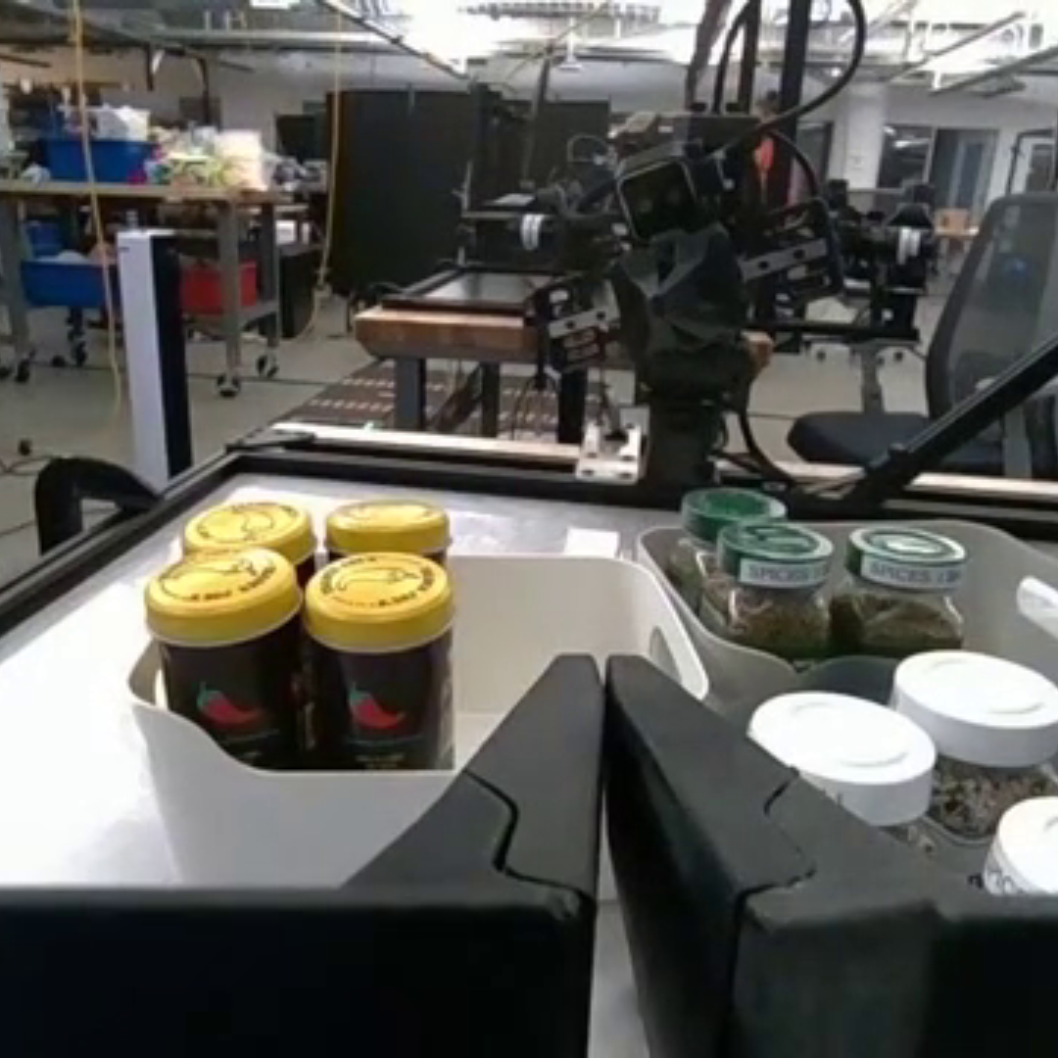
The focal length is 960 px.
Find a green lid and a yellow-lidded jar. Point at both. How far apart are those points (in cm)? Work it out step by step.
Green lid: at (712, 509), depth ≈ 41.3 cm
Yellow-lidded jar: at (380, 601), depth ≈ 30.2 cm
Gap across the image ≈ 13.1 cm
Depth gap = 41.3 - 30.2 = 11.1 cm
Distance = √(gap across the image² + depth gap²) = √(13.1² + 11.1²) = 17.2 cm
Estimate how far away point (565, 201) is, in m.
1.68
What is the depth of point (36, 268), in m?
4.71
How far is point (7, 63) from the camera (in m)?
4.45
